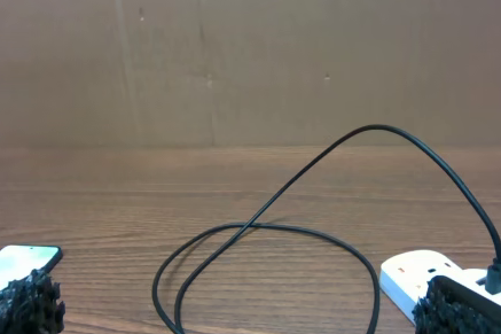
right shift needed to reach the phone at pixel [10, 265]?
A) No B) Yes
A
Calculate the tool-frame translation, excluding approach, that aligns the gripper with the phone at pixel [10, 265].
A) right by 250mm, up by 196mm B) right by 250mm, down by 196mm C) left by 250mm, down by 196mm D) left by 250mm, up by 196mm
C
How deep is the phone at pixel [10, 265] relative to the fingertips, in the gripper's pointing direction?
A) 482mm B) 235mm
B
